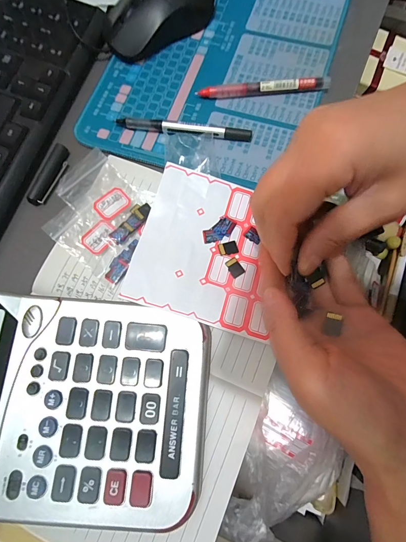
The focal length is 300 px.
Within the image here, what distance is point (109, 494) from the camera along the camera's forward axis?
0.18 metres

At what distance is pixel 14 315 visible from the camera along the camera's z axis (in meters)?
0.21

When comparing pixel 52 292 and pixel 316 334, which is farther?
pixel 52 292

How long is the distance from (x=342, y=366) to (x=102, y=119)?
0.938ft

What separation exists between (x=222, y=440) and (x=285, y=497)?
0.261 ft

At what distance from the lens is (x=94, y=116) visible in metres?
0.28

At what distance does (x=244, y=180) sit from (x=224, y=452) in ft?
0.69

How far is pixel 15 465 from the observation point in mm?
186

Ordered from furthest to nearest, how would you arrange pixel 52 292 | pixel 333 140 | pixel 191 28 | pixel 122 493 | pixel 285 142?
pixel 191 28 > pixel 285 142 > pixel 52 292 > pixel 122 493 > pixel 333 140

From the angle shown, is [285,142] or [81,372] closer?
[81,372]

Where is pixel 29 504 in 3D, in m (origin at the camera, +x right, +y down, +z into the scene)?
(-0.105, 0.142, 0.181)

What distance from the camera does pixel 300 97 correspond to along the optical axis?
0.895 feet

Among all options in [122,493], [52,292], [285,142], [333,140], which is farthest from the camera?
[285,142]

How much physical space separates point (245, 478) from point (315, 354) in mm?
183

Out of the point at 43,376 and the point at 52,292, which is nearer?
the point at 43,376

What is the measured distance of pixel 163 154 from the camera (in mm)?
266

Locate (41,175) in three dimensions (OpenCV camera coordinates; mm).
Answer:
(-143, -84, 263)

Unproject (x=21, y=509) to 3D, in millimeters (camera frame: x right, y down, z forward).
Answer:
(-110, 145, 181)

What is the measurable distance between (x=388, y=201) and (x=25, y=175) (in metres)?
0.28

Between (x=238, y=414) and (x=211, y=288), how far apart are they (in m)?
0.09

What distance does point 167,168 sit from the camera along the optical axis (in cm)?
24.6

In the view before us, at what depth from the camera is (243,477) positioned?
0.889 ft

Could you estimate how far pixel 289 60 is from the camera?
0.28m
